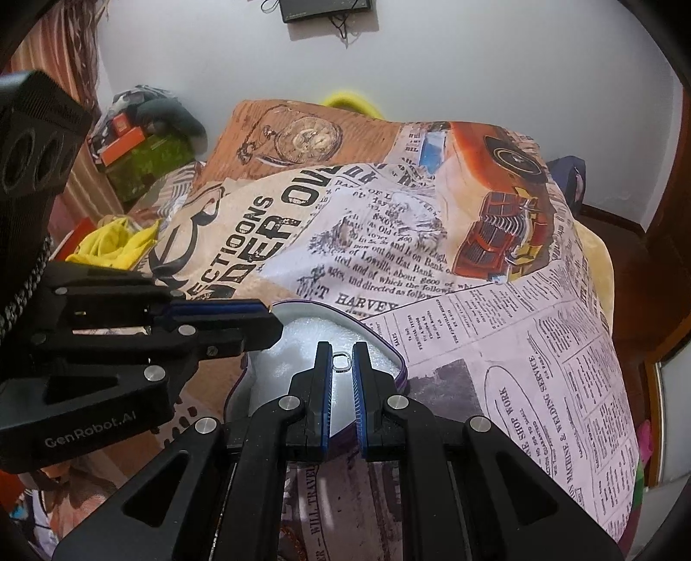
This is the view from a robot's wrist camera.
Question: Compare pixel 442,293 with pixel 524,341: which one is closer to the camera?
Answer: Pixel 524,341

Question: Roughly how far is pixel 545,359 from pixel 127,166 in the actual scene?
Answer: Around 176.8cm

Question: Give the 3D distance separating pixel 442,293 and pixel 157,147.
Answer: Around 167.9cm

